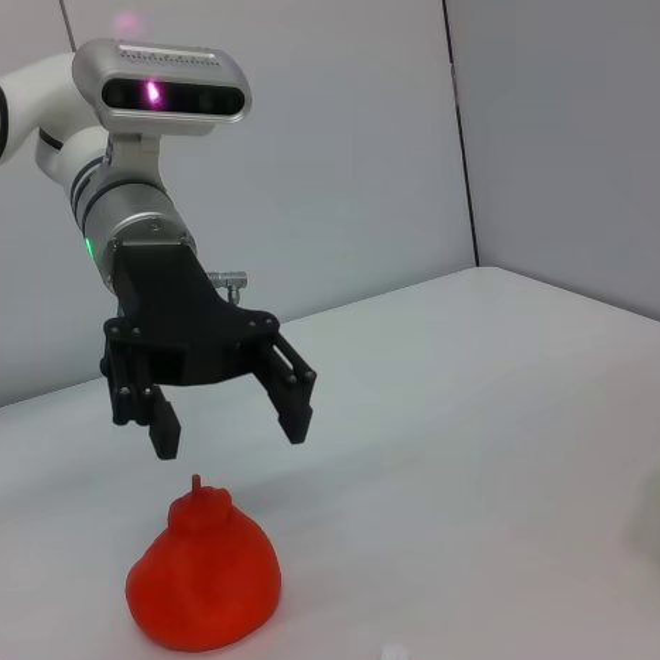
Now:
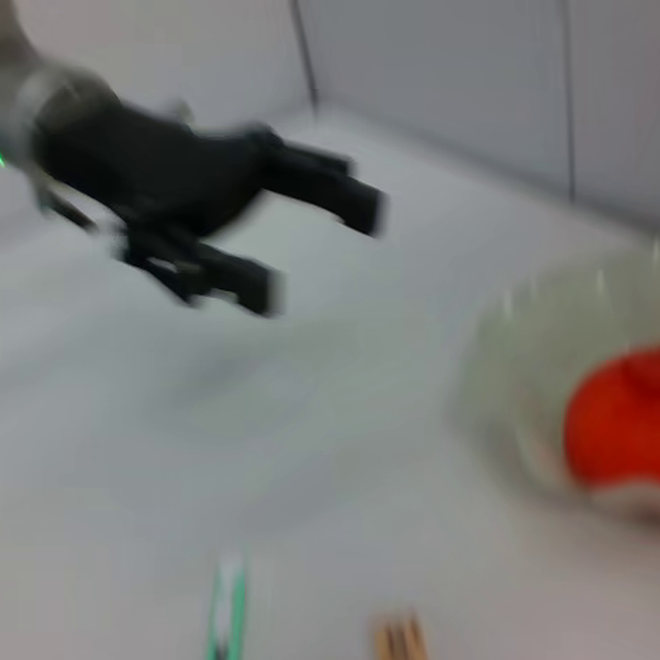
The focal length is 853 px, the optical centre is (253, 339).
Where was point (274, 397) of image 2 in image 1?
[438, 512]
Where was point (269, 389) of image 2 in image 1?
[432, 504]
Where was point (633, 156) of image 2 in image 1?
out of view
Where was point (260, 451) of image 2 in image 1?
[423, 558]
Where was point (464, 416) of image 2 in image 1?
[652, 542]
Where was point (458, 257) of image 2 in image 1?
[637, 405]
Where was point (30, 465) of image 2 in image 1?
hidden
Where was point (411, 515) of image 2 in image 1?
[597, 629]
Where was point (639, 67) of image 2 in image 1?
out of view
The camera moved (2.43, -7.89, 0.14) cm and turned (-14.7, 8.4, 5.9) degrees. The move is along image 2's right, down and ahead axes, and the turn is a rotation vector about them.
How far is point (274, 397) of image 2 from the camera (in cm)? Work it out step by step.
Match in image 1: (438, 512)
Lens distortion: small
With the camera's turn undone = (438, 512) rotated by (14.7, -8.4, -5.9) degrees = (313, 277)
Parallax in y = 277 - 397 = -120 px
Pixels from centre = 277 - 339 = -62 px
Depth = (focal length * move down - pixels from centre * move ahead) / parallax = (853 * (-7.89) - (-62) * 0.14) / (-120) = (-6730.17 - (-8.68)) / (-120) = -6721.49 / (-120) = 56.0 cm
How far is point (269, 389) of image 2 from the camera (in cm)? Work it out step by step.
Match in image 1: (432, 504)
Lens distortion: small
With the camera's turn undone = (432, 504) rotated by (14.7, -8.4, -5.9) degrees = (307, 270)
Parallax in y = 270 - 389 = -119 px
Pixels from centre = 270 - 339 = -69 px
Depth = (focal length * move down - pixels from centre * move ahead) / parallax = (853 * (-7.89) - (-69) * 0.14) / (-119) = (-6730.17 - (-9.66)) / (-119) = -6720.51 / (-119) = 56.5 cm
